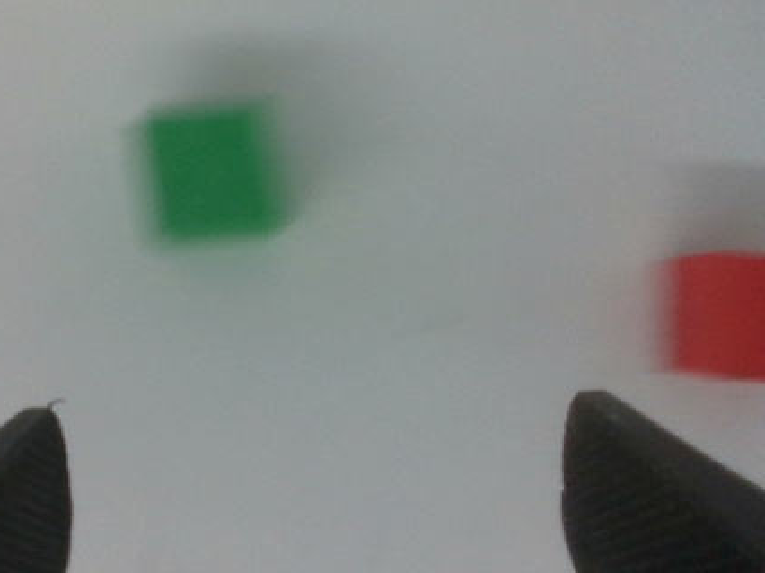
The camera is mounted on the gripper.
If the red cube near [755, 324] and the green cube near [209, 153] were both pushed rightward across the camera's view, which of the red cube near [755, 324] or the green cube near [209, 153] would be in the lead? the red cube
If the camera photo were rotated 360 degrees, which side of the red cube near [755, 324] would the green cube near [209, 153] appear on: left or right? left
